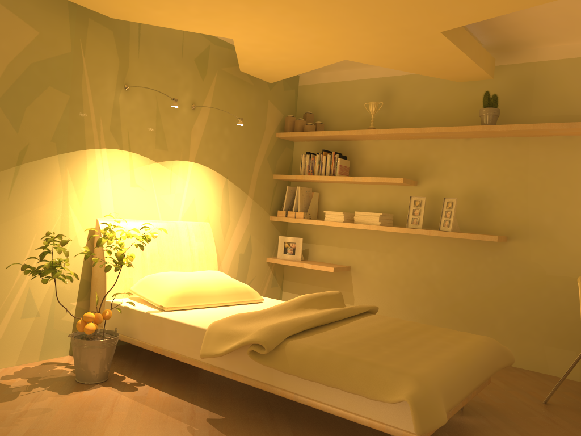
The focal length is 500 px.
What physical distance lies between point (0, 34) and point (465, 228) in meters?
3.44

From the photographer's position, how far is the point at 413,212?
13.5 ft

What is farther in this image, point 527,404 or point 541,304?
point 541,304

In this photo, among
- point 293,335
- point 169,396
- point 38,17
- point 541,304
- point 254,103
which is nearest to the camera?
point 293,335

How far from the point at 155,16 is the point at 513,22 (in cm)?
232

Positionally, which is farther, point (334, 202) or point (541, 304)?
point (334, 202)

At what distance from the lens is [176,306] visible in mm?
3022

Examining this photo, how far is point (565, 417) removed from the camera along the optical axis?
9.29 ft

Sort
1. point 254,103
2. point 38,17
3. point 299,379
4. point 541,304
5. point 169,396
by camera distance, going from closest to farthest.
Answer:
point 299,379 < point 169,396 < point 38,17 < point 541,304 < point 254,103

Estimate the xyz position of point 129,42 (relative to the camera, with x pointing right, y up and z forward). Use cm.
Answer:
(-110, 120, 344)

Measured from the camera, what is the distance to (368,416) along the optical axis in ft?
6.85

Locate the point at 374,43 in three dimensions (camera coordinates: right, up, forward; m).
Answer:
(0.54, 1.12, 3.24)

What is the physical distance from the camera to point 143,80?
11.6 feet

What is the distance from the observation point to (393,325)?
2.93m

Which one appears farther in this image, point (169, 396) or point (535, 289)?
point (535, 289)

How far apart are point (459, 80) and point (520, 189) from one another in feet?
3.16

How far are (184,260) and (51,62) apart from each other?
1.58 metres

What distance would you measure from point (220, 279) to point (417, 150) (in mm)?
2050

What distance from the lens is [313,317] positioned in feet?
8.71

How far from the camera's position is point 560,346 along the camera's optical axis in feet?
11.9

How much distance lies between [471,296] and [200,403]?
2373 millimetres

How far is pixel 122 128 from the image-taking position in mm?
3443

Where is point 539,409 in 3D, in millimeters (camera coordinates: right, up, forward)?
(1451, -1114, 2928)
